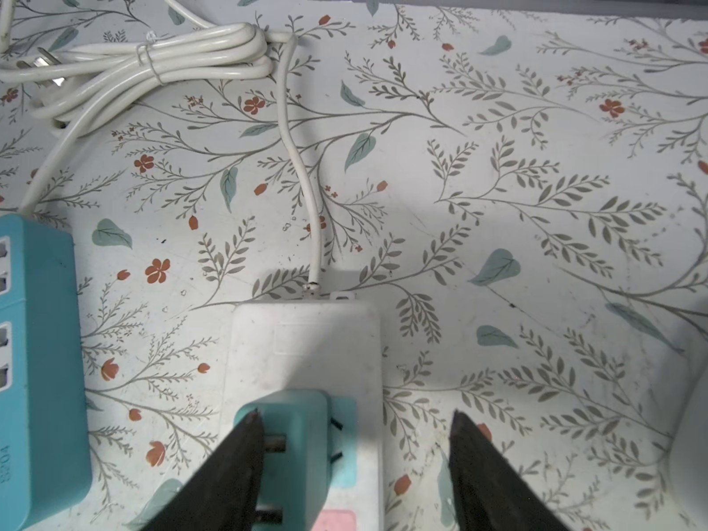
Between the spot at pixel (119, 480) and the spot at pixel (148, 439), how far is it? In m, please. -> Roughly 0.023 m
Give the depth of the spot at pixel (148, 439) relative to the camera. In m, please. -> Roughly 0.172 m
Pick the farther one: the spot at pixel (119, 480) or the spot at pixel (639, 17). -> The spot at pixel (639, 17)
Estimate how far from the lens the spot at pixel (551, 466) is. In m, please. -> Roughly 0.155 m
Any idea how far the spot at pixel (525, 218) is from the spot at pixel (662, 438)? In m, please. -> Roughly 0.128 m
